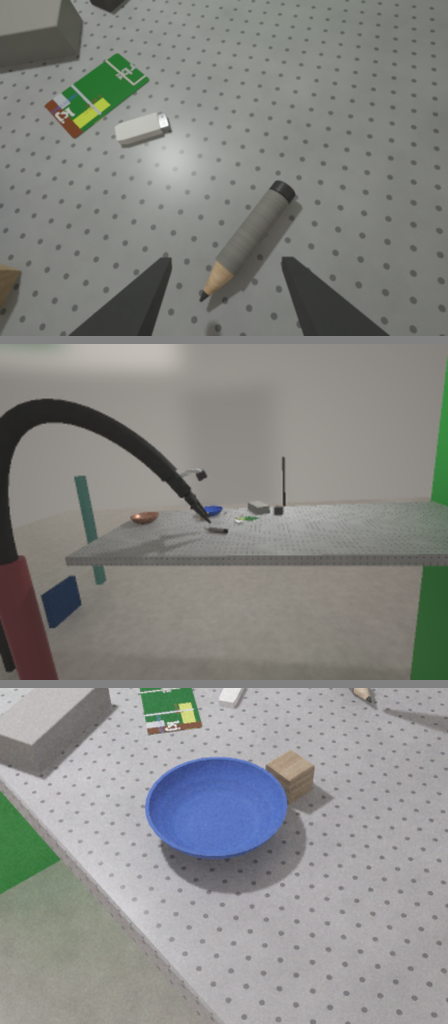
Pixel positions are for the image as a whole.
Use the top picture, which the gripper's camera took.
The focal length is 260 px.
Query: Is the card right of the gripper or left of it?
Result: left
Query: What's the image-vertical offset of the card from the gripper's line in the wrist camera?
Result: 3.6 inches up
